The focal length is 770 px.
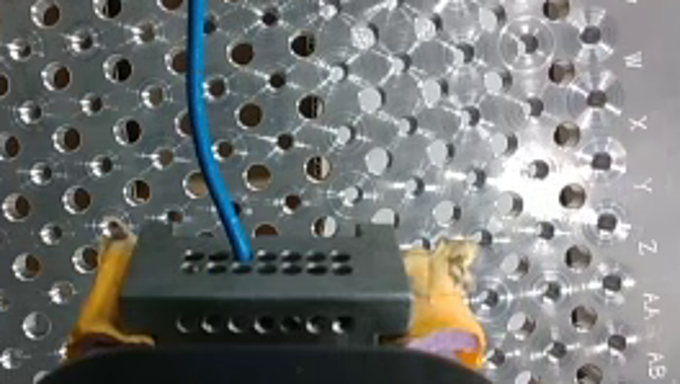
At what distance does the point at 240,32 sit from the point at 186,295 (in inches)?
6.15

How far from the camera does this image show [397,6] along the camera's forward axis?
0.252 metres

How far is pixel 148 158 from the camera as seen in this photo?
0.249 metres

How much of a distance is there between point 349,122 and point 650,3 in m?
0.102

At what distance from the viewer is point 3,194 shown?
9.65 inches

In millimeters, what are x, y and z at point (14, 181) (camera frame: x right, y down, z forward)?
(-107, -4, 245)

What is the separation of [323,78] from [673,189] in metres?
0.119

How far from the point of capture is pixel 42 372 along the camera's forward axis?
25.1 centimetres

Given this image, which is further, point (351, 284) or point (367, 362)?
point (351, 284)

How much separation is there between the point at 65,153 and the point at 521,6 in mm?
154

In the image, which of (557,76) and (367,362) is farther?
(557,76)

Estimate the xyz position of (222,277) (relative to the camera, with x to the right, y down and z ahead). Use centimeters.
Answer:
(-1.7, 1.2, 11.1)

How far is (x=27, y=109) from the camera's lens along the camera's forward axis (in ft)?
0.807

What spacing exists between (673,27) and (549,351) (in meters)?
0.111

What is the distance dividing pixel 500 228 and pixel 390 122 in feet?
0.166

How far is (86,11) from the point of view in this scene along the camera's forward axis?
244 mm

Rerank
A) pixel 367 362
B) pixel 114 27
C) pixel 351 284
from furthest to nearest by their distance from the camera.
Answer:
pixel 114 27
pixel 351 284
pixel 367 362

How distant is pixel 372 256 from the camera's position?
0.119 metres

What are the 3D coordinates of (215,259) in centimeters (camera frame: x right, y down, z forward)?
(-1.9, 1.0, 11.6)

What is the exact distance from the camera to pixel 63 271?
249 millimetres

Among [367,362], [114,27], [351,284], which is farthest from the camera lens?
[114,27]

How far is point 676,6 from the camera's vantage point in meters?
0.260

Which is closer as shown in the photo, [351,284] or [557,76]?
[351,284]
